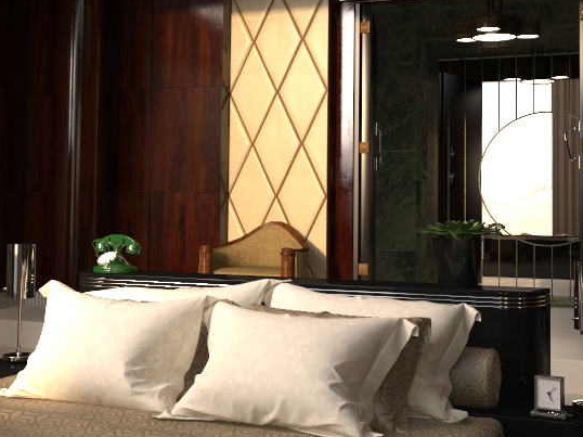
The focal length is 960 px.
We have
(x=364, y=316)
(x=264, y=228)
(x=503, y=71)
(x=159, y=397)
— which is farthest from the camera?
(x=503, y=71)

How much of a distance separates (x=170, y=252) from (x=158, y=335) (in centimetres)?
317

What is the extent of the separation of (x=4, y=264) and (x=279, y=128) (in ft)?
6.13

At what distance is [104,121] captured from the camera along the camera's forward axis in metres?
5.47

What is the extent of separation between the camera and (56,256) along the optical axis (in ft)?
17.7

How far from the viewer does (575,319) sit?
2582 millimetres

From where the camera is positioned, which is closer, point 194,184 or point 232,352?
point 232,352

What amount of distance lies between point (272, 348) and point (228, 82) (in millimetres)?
3454

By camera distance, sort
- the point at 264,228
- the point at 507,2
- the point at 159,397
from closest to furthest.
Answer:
the point at 159,397 < the point at 264,228 < the point at 507,2

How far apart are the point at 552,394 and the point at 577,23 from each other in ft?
14.4

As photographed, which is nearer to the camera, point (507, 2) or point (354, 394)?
point (354, 394)

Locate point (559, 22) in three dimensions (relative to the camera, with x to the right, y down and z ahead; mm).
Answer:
(1780, -1304, 6400)

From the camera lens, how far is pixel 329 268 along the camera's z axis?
536 centimetres

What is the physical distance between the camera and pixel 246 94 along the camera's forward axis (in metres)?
5.47

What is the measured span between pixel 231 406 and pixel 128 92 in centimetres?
371

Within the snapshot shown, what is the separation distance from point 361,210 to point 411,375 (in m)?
3.04

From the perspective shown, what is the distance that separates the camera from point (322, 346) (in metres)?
2.21

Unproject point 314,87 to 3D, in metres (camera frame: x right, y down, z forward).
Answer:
(0.13, -0.73, 5.32)

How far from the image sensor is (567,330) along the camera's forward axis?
17.0 feet

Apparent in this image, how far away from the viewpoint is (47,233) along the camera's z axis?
5.86 m

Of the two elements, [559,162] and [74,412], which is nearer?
[74,412]

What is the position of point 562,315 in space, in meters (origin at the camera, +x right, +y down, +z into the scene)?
(1.65, 0.58, 5.97)

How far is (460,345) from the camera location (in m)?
2.58
